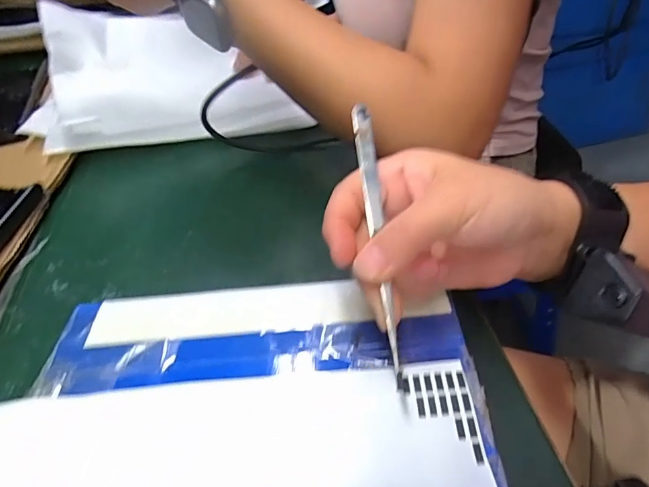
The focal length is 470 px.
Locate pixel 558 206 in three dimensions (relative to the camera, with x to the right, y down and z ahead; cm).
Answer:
(11.4, -1.8, 21.4)

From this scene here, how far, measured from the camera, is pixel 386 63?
0.28m

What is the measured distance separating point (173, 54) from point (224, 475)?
402 millimetres

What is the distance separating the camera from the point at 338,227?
0.712 ft

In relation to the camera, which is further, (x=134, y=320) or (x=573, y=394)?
(x=573, y=394)

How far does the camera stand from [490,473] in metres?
0.18

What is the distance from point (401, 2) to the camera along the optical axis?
1.269ft

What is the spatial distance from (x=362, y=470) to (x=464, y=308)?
0.357 feet

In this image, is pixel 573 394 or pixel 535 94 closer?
pixel 573 394

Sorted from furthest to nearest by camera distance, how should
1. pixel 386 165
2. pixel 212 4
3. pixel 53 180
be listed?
pixel 53 180 > pixel 212 4 > pixel 386 165

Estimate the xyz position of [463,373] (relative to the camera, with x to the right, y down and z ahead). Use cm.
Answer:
(6.6, 6.1, 21.2)

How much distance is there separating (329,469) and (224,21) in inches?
10.31

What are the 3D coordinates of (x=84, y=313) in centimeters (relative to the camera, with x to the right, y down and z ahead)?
(-12.7, 3.8, 26.9)

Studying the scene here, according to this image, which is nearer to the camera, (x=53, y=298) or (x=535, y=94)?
(x=53, y=298)

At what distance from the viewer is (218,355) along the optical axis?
0.24 metres

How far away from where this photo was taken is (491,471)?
0.18 metres

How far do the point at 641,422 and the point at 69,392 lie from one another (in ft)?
1.13

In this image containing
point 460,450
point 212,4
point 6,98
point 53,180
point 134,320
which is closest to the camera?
point 460,450

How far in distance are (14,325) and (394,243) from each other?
218mm

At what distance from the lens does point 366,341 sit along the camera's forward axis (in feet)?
0.77

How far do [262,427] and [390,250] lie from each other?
9.5 centimetres

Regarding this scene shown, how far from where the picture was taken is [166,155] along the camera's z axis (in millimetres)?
395

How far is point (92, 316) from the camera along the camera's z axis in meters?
0.27
